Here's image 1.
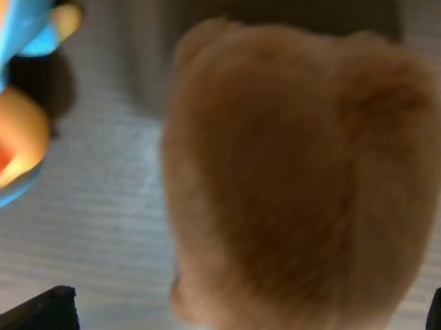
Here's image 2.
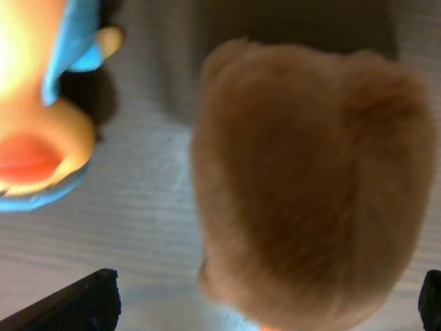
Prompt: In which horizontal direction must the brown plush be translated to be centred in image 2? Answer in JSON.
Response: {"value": "left"}

